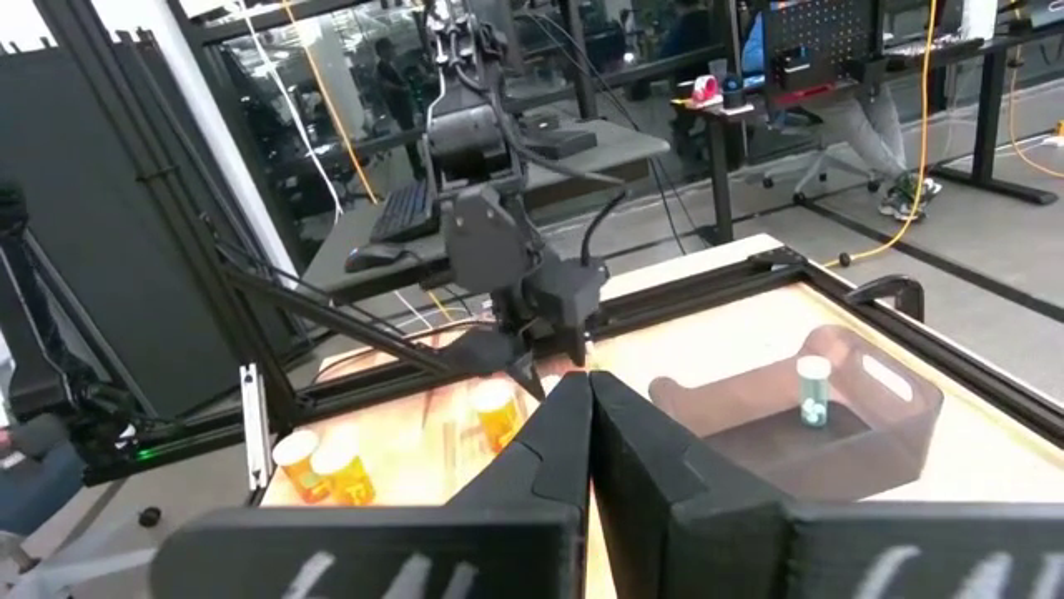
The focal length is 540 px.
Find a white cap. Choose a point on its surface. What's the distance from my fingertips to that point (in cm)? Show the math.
Where the fingertips would meet: at (597, 389), depth ≈ 10.9 cm
White cap: at (296, 446), depth ≈ 55.8 cm
Forward = object depth − fingertip depth = 55.8 − 10.9 = 44.9 cm
Right of the fingertips ≈ -26.9 cm
Down from the fingertips ≈ 13.6 cm
Total distance = √(forward² + right² + down²) = √(44.9² + (-26.9)² + 13.6²) = 54.1 cm
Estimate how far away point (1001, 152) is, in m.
2.913
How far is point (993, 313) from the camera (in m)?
1.784
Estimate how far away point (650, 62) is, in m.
3.421
